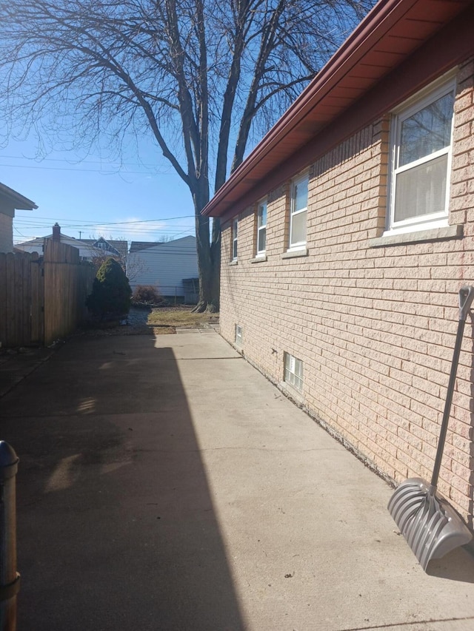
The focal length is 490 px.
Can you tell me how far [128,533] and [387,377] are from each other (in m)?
2.35

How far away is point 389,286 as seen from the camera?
159 inches

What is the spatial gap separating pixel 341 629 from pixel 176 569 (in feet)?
3.30

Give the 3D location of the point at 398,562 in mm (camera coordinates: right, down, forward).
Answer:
(982, 1508, 2957)

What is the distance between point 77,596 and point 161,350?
28.3 ft

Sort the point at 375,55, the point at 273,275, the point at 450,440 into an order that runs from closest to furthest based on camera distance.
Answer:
the point at 450,440 → the point at 375,55 → the point at 273,275

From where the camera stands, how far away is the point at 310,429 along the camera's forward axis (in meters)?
5.53

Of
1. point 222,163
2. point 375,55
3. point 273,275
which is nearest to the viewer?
point 375,55

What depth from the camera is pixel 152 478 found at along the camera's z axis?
164 inches

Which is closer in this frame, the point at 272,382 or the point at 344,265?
the point at 344,265

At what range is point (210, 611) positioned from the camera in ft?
8.33

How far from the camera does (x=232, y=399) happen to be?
6809 mm

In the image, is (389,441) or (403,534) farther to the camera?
(389,441)

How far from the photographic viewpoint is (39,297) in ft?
35.2

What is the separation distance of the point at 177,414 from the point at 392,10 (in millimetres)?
4693

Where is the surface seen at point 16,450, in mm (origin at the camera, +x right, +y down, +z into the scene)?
(-2131, 1311, 4691)

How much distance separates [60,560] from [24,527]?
540mm

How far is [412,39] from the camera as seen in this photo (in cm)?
362

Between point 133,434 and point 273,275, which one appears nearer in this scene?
point 133,434

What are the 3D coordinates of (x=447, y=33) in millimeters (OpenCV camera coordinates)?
(1458, -1953, 3357)

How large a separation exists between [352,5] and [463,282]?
43.3 ft

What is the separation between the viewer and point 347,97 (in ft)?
15.8

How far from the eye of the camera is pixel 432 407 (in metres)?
3.41
